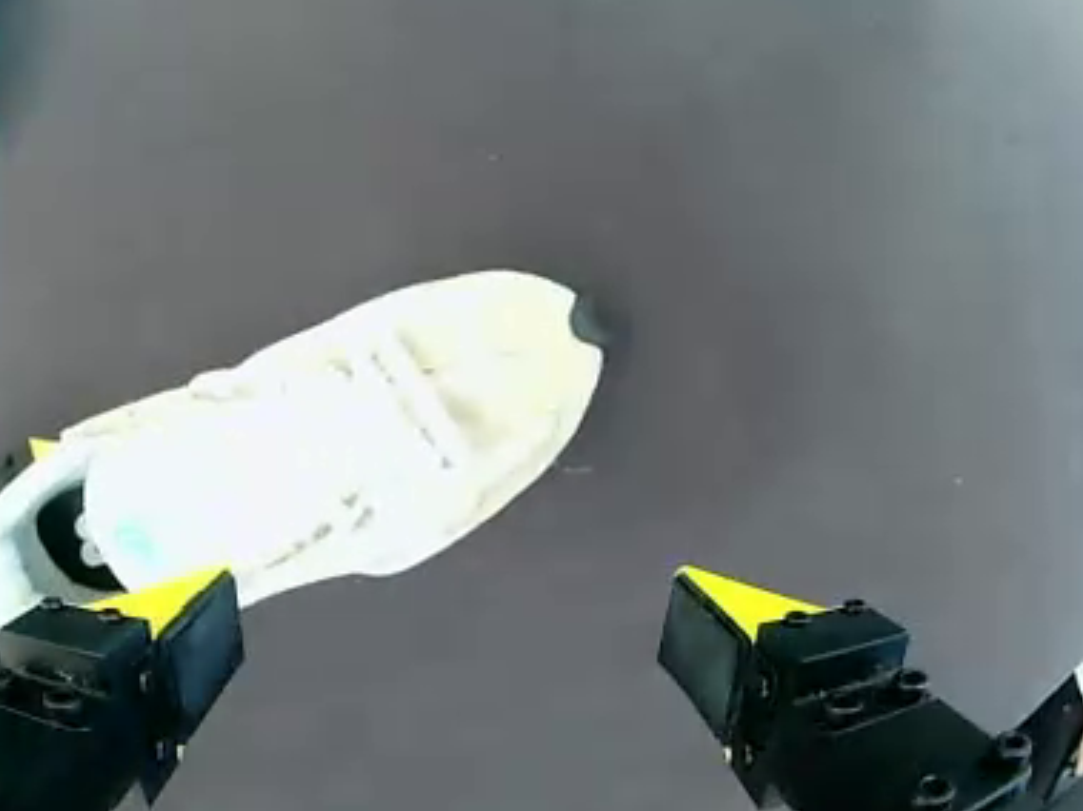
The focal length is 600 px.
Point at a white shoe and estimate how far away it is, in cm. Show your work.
Location: (372, 435)
Edges: (237, 370), (325, 578)
Size in the image = √((325 - 237)² + (578 - 370)²) = 226 px
Real size ≈ 7.6 cm
Distance from the camera = focal length × real size / size in the image = 600 × 7.6 / 226 = 20.2 cm
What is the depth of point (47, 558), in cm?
23.2
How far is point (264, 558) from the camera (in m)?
0.186
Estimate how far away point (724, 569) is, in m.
0.265
